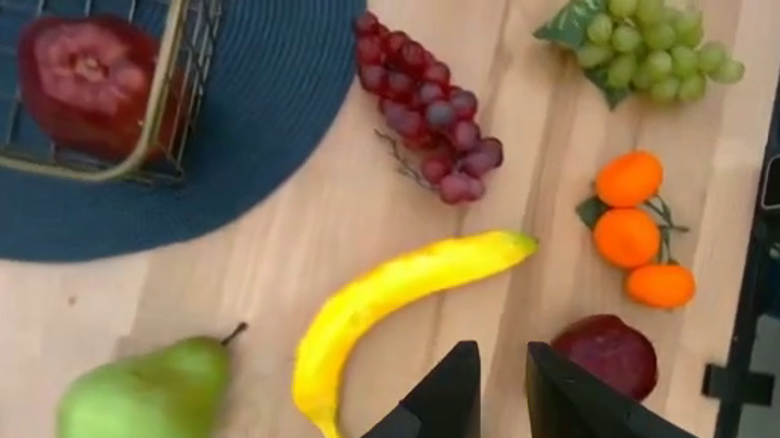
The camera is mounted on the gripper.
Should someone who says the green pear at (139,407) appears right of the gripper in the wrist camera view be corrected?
yes
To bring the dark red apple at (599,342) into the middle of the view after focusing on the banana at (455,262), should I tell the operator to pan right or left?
right
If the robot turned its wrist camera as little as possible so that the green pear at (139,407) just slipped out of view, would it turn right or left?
right
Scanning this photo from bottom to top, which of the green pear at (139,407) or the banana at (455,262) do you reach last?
the banana
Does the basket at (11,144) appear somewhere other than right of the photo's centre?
yes
